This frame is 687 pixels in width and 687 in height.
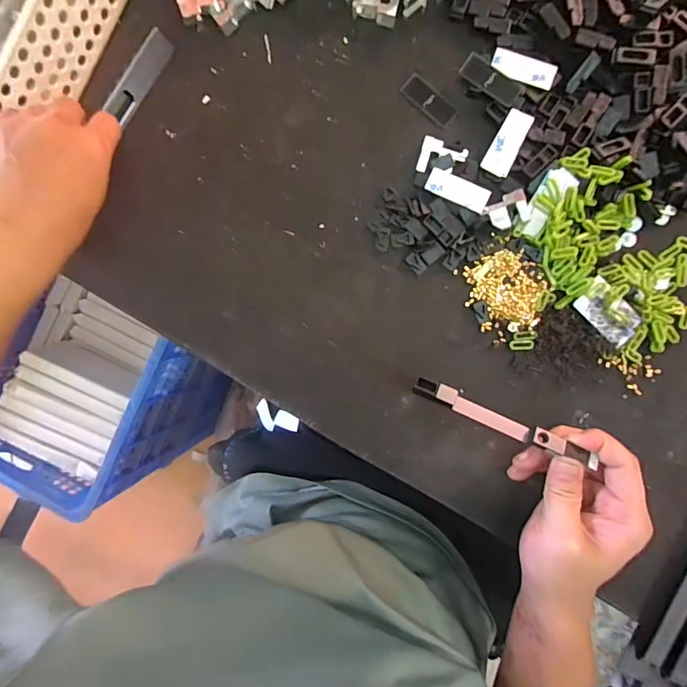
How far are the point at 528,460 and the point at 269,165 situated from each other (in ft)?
1.075

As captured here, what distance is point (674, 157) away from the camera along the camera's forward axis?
34.1 cm

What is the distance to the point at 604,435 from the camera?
31.0 cm

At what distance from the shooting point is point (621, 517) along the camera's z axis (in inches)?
11.54

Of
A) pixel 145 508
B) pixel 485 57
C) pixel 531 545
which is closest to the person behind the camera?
pixel 531 545

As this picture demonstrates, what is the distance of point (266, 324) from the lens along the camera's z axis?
0.384 m

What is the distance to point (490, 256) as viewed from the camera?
365mm

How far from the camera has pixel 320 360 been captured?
1.255 feet

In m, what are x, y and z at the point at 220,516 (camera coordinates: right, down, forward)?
(-0.143, 0.201, 0.497)

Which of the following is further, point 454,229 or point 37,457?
point 37,457

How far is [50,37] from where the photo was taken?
33.1 centimetres

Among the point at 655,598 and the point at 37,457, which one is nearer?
the point at 655,598

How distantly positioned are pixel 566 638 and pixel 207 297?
39.5 centimetres

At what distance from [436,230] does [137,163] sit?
271 millimetres

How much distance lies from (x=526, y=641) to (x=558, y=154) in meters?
0.392

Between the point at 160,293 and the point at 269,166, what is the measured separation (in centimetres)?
15.0

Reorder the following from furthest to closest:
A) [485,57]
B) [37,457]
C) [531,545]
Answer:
[37,457]
[485,57]
[531,545]

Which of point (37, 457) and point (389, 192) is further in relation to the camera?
point (37, 457)

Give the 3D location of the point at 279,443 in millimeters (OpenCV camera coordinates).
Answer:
(-74, 116, 495)

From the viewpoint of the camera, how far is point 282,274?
38.2 cm

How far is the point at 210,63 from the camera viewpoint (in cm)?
37.9

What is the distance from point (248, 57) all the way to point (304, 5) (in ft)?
0.212

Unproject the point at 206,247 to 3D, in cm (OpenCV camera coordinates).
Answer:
(-12.3, -8.6, 38.7)
